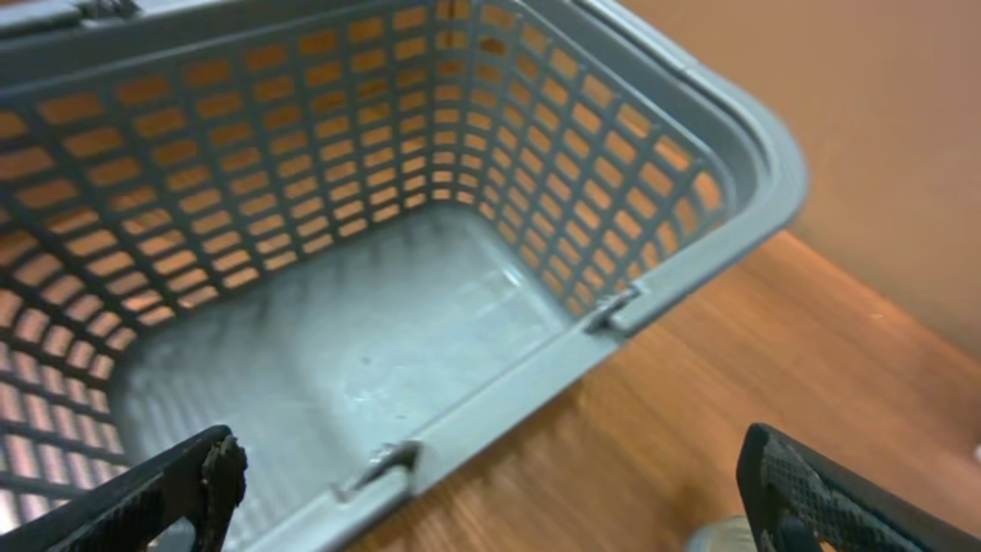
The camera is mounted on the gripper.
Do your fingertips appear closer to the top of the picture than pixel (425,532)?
Yes.

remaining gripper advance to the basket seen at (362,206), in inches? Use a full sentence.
The approach depth from the fingertips to the basket seen at (362,206) is about 14.7 in.

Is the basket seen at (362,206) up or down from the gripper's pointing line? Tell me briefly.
It's down.

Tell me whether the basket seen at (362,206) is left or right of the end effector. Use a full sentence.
To center on the basket seen at (362,206), the arm must translate left.

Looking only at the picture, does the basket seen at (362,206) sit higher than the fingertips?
Yes.

